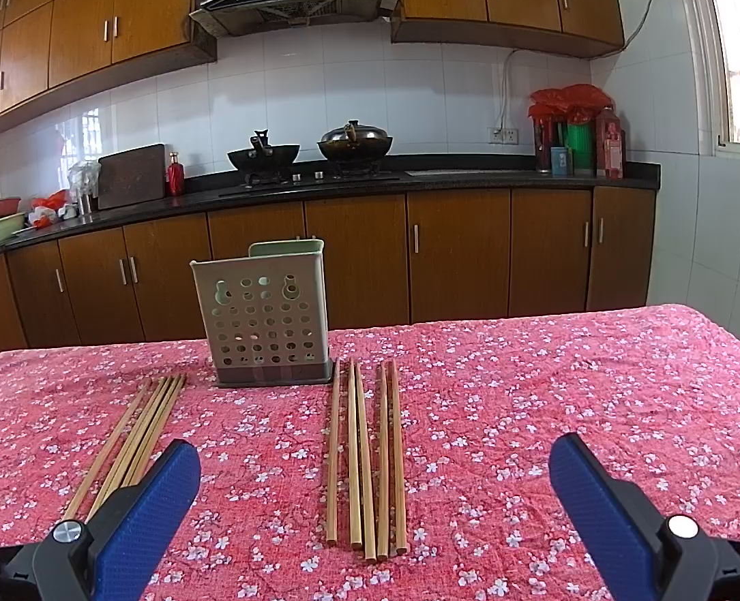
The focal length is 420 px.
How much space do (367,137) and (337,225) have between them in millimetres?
417

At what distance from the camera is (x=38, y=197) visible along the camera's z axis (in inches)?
76.40

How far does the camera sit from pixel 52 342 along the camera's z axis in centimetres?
164.9

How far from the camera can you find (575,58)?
6.300ft

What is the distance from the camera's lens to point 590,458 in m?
0.087

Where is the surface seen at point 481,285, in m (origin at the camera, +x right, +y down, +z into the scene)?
(0.459, -0.063, 1.694)

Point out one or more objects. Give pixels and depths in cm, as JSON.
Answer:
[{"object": "holder", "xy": [267, 316], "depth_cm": 42.4}]

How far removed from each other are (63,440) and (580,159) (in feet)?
7.318

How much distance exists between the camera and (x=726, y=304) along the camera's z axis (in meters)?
1.208

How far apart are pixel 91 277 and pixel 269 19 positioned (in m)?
1.451

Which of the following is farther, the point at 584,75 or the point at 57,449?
the point at 584,75

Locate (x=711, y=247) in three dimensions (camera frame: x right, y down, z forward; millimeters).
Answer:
(1374, -233, 1281)

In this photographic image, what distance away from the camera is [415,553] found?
23.1 cm

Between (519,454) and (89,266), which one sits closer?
(519,454)

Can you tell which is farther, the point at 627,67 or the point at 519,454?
the point at 627,67

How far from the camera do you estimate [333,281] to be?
165.0cm

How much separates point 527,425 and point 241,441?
0.257 metres

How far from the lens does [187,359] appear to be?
51.2 cm
